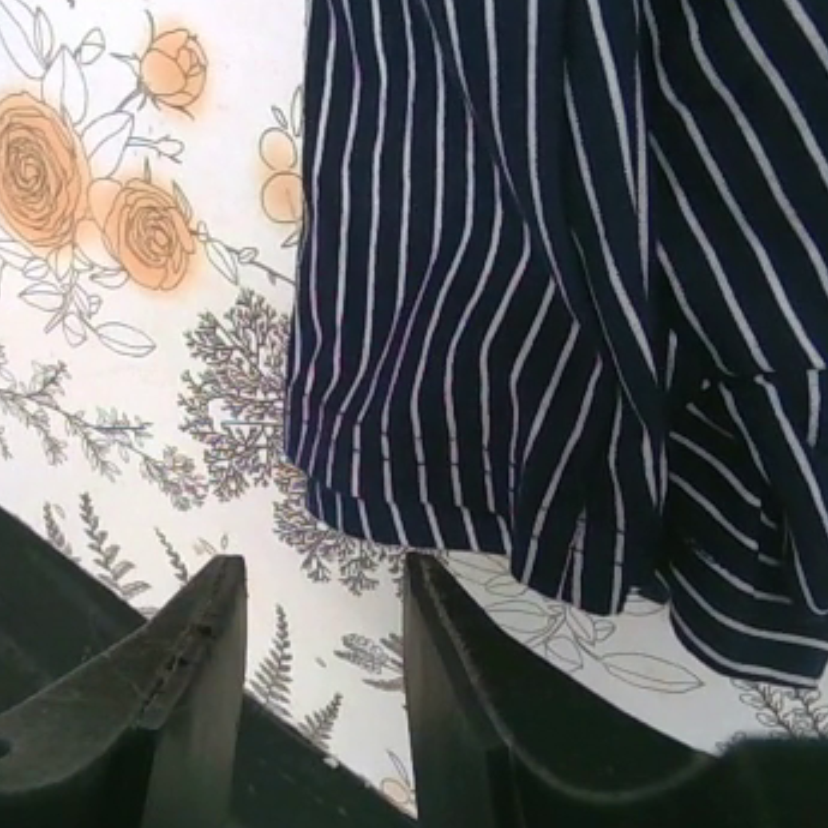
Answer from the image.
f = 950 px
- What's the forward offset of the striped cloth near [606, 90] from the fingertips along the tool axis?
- Around 4.0 centimetres
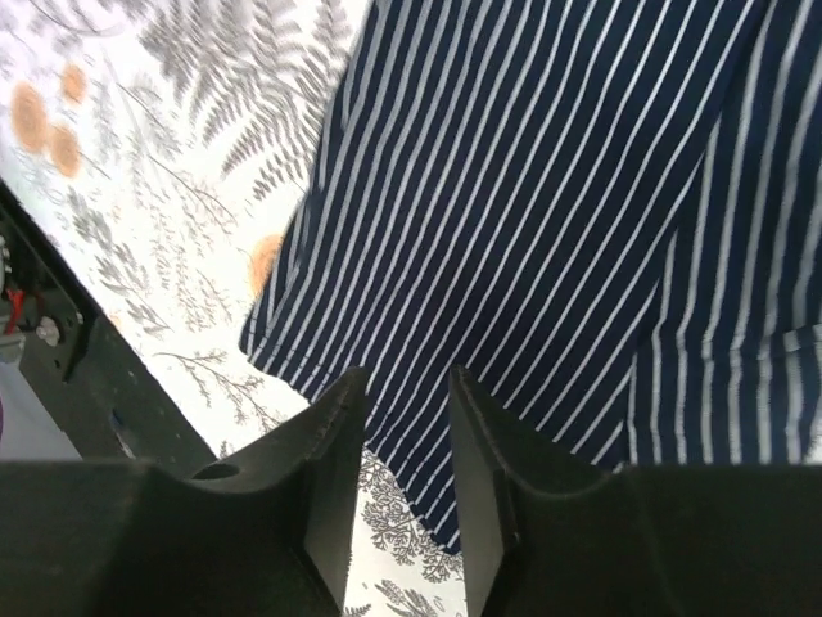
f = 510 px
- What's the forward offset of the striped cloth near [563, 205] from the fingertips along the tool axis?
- Around 4.3 centimetres
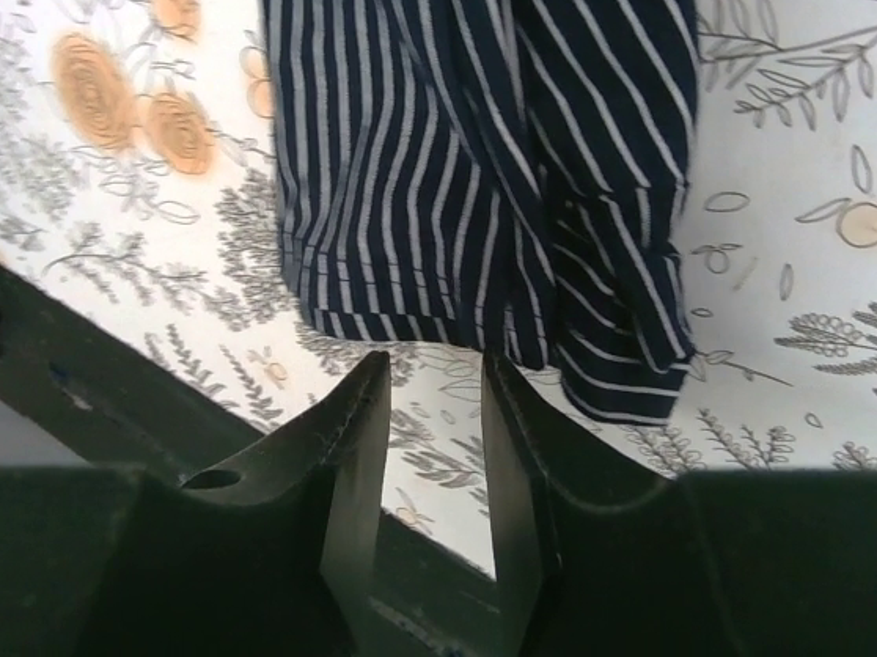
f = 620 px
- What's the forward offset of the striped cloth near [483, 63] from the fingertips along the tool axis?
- Around 2.6 centimetres
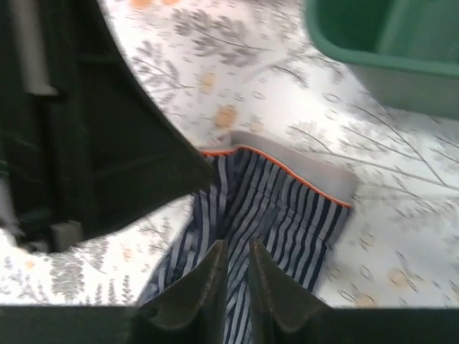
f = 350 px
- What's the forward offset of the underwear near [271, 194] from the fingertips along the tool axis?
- Around 7.6 centimetres
